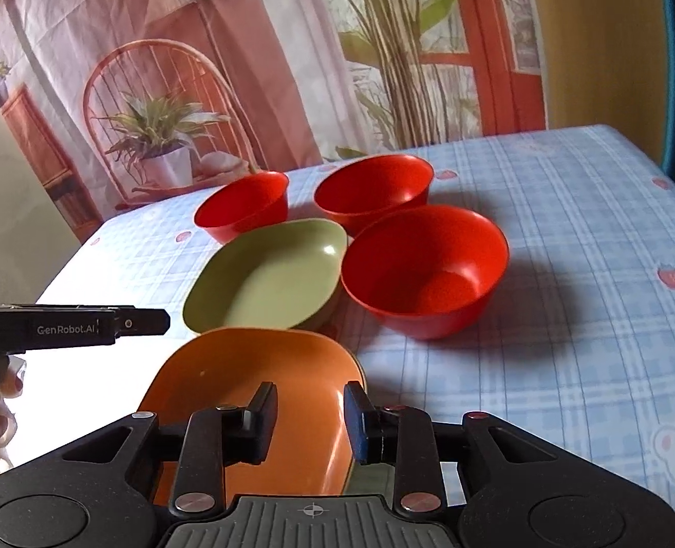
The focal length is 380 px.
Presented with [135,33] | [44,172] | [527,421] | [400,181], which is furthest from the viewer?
[44,172]

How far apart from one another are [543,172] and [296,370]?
1.209 ft

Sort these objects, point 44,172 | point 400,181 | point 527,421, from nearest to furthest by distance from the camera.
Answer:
1. point 527,421
2. point 400,181
3. point 44,172

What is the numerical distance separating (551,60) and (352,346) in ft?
1.731

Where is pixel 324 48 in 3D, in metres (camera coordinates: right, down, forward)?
(-0.014, -0.362, 0.549)

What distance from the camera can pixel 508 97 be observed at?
1.694 ft

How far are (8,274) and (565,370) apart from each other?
1.492m

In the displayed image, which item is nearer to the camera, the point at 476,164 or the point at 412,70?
the point at 476,164

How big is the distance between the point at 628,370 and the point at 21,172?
150.3cm

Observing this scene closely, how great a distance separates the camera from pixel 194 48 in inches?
22.71

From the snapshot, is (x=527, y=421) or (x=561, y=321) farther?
(x=561, y=321)

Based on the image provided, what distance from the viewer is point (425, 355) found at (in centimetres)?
26.5

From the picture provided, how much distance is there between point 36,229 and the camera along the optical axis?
1041 mm

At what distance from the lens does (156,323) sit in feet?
0.713

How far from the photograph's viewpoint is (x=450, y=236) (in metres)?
0.312

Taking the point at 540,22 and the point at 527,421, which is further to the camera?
the point at 540,22

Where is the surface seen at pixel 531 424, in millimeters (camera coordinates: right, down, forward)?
(119, 88, 201)

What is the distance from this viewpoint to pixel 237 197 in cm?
47.9

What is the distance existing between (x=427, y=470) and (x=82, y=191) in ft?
3.762

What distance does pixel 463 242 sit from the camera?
1.000 feet

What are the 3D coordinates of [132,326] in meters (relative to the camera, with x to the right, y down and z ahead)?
(-0.120, 0.030, 0.206)

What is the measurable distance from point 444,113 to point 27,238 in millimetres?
1320

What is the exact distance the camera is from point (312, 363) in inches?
8.78
